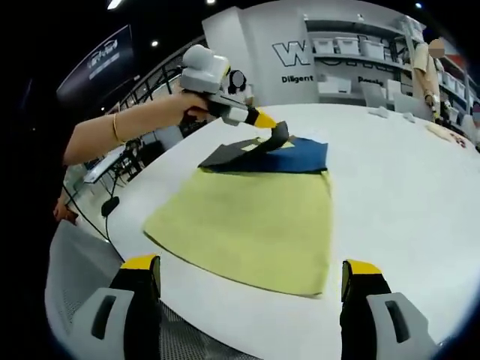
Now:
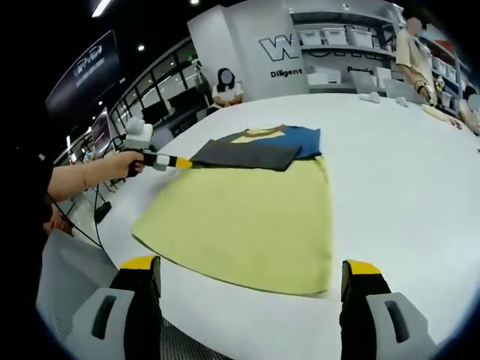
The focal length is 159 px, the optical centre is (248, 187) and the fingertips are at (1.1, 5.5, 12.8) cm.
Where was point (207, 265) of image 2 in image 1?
[214, 264]
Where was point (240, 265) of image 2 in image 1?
[245, 265]
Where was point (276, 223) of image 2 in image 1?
[281, 229]
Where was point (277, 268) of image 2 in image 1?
[280, 270]
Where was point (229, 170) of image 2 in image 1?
[238, 176]
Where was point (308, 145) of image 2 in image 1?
[315, 158]
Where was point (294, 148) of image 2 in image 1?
[302, 161]
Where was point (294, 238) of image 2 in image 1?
[297, 244]
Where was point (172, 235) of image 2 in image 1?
[183, 235]
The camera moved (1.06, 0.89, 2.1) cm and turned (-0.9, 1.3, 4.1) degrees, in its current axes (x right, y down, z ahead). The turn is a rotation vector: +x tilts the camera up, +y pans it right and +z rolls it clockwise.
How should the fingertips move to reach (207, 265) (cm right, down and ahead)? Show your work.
Same point in image 1: (214, 264)
Lens distortion: too large to triangulate
Depth by eye: about 17.6 cm
Right of the camera: about -5.2 cm
Down from the camera: about 9.7 cm
Offset = (right, down, depth) - fingertips = (-5.2, 9.7, 17.6) - (1.1, 5.5, 12.8) = (-6.3, 4.2, 4.8) cm
Between the fingers? no
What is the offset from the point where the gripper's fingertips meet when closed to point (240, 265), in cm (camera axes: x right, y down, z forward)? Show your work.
Same point in image 1: (245, 265)
Lens distortion: small
Corrected for the turn = (245, 265) rotated by (0.9, -1.3, -4.1) degrees = (247, 262)
Disparity in x = 247 - 240 = 7 px, too small to triangulate
Depth by eye: about 16.7 cm
Right of the camera: about -1.0 cm
Down from the camera: about 8.9 cm
Offset = (right, down, depth) - fingertips = (-1.0, 8.9, 16.7) - (1.1, 5.5, 12.8) = (-2.1, 3.4, 3.9) cm
Between the fingers? no
